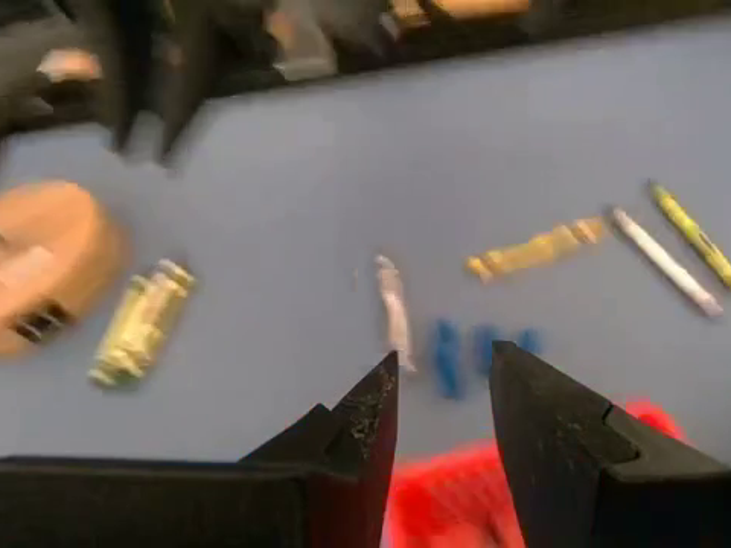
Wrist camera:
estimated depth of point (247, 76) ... 0.468 meters
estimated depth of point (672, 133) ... 0.344 meters
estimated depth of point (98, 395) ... 0.297 meters
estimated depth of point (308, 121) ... 0.427 meters
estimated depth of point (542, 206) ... 0.324 meters
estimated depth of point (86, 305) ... 0.343 meters
